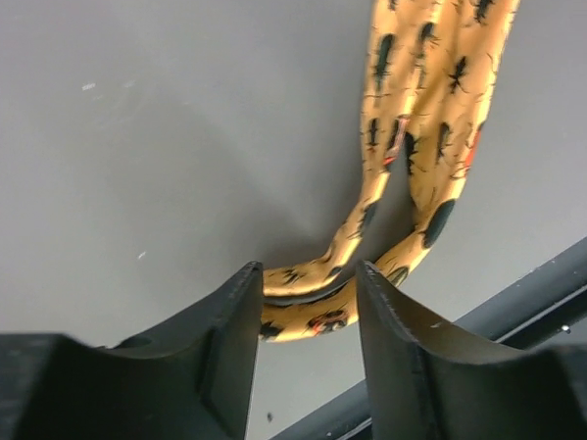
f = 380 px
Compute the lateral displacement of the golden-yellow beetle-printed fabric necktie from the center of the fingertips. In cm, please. 5.8 centimeters to the right, approximately.
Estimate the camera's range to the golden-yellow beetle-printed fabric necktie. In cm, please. Around 17.0 centimeters.
